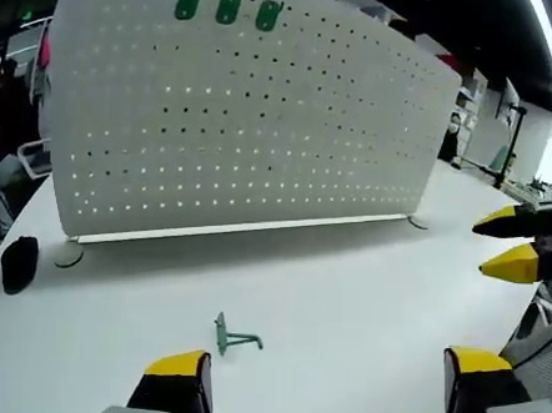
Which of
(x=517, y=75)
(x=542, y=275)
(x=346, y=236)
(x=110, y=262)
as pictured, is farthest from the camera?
(x=517, y=75)

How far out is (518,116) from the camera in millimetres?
1403

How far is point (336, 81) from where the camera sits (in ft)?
1.17

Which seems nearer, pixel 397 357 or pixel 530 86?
pixel 397 357

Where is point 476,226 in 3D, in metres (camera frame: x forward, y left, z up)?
(0.193, -0.184, -0.015)

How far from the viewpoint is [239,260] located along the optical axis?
0.35 meters

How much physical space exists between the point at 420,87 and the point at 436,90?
0.05 m

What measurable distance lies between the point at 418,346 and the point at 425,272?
0.17 metres

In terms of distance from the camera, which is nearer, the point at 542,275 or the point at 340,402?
the point at 542,275

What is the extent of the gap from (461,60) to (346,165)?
4.66 meters

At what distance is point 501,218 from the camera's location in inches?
6.78

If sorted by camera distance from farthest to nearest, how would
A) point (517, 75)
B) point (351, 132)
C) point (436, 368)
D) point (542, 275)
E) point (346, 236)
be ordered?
point (517, 75)
point (346, 236)
point (351, 132)
point (436, 368)
point (542, 275)

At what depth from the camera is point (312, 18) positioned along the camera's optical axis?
294mm

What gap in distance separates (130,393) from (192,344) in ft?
0.27

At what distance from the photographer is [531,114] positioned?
295.1 cm

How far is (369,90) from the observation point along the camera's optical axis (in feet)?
1.25

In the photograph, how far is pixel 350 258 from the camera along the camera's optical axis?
0.39m

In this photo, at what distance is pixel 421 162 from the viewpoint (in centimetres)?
50.9

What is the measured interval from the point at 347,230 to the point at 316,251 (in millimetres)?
107

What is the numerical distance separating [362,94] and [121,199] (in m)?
0.39

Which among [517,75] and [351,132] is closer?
[351,132]

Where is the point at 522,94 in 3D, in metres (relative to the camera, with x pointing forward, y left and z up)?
(3.055, -4.526, 2.391)

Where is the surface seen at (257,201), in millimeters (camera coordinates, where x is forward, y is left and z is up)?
(408, 28, 8)
